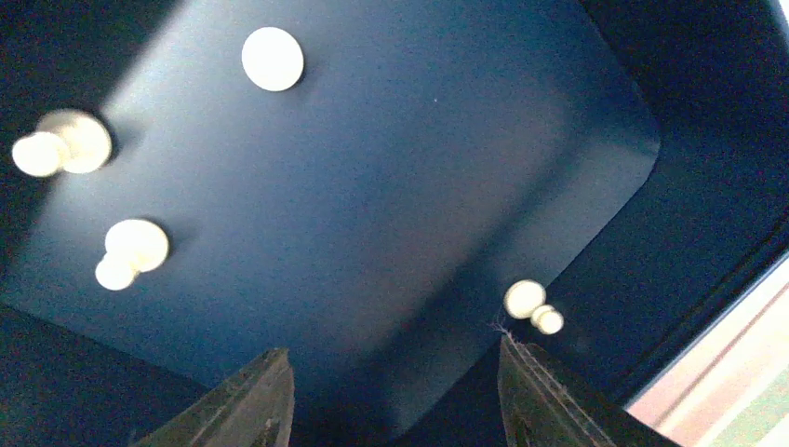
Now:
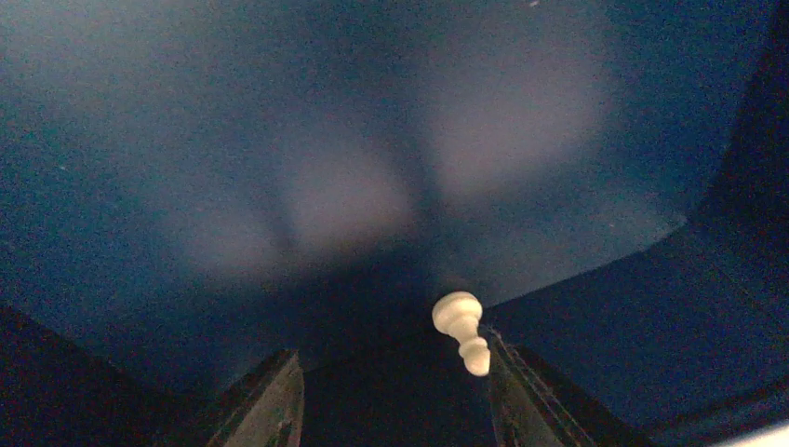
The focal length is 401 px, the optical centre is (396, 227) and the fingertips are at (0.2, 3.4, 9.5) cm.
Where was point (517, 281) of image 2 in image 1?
[564, 250]
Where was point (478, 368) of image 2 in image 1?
[550, 327]
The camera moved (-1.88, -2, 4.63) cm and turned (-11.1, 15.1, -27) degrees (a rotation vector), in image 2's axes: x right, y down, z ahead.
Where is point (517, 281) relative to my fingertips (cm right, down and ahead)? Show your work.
In image 1: (564, 250)
Lens distortion: small
With the camera's turn undone = (564, 250) rotated by (11.1, -15.1, 27) degrees = (443, 221)
Disparity in x = 443 − 517 = -74 px
Pixels from centre = 443 − 396 = 47 px
Depth = (focal length × move right − pixels from centre × move ahead) ÷ disparity = (401 × (-1.88) − 47 × 4.63) ÷ (-74) = (-753.88 − 217.61) ÷ (-74) = -971.49 ÷ (-74) = 13.1 cm
Right of the camera = (x − centre x) × depth ÷ focal length = (517 − 396) × 13.1 ÷ 401 = 4.0 cm
Down from the camera = (y − centre y) × depth ÷ focal length = (281 − 227) × 13.1 ÷ 401 = 1.8 cm
Offset = (right, down, depth) − fingertips = (4.0, 1.8, 13.1) − (0.2, 3.4, 9.5) = (3.8, -1.6, 3.6) cm
Would the fingertips close on that exact spot? no
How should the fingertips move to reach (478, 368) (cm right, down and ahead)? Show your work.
In image 1: (550, 327)
Lens distortion: small
With the camera's turn undone = (550, 327) rotated by (11.1, -15.1, 27) degrees = (399, 277)
Disparity in y = 277 − 368 = -91 px
Pixels from centre = 277 − 227 = 50 px
Depth = (focal length × move down − pixels from centre × move ahead) ÷ disparity = (401 × (-2) − 50 × 4.63) ÷ (-91) = (-802 − 231.5) ÷ (-91) = -1033.5 ÷ (-91) = 11.4 cm
Right of the camera = (x − centre x) × depth ÷ focal length = (478 − 396) × 11.4 ÷ 401 = 2.3 cm
Down from the camera = (y − centre y) × depth ÷ focal length = (368 − 227) × 11.4 ÷ 401 = 4.0 cm
Offset = (right, down, depth) − fingertips = (2.3, 4.0, 11.4) − (0.2, 3.4, 9.5) = (2.1, 0.6, 1.9) cm
Would the fingertips close on that exact spot? maybe
